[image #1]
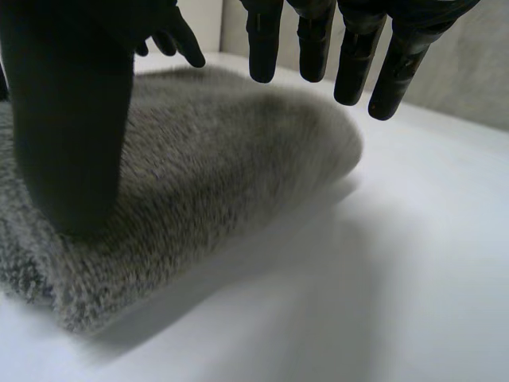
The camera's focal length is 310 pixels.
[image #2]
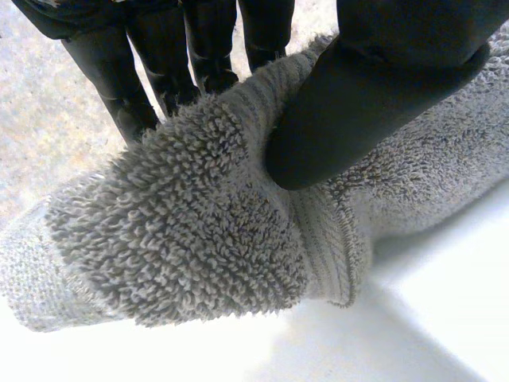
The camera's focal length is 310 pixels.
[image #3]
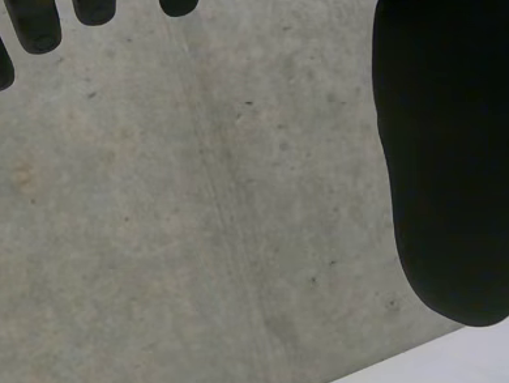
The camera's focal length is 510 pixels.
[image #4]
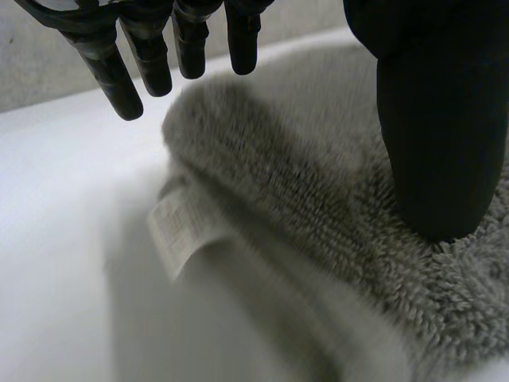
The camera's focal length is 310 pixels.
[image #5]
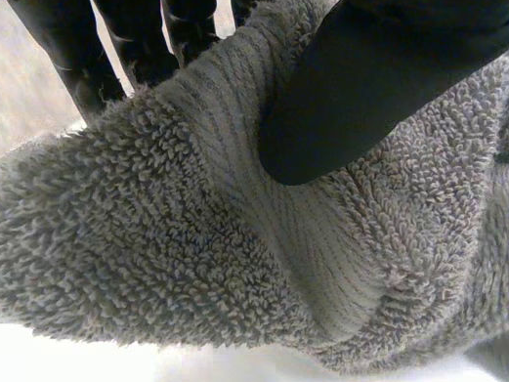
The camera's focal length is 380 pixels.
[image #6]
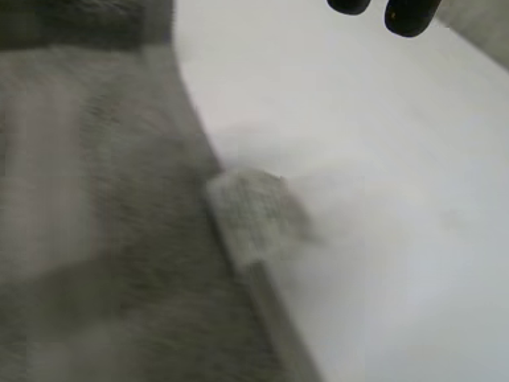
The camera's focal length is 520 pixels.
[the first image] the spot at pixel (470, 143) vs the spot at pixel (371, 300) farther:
The spot at pixel (470, 143)
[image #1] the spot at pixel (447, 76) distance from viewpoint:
543mm
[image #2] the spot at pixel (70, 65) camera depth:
550mm
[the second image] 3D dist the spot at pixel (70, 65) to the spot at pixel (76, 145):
142mm
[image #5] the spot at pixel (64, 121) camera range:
659mm
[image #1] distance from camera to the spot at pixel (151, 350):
169mm
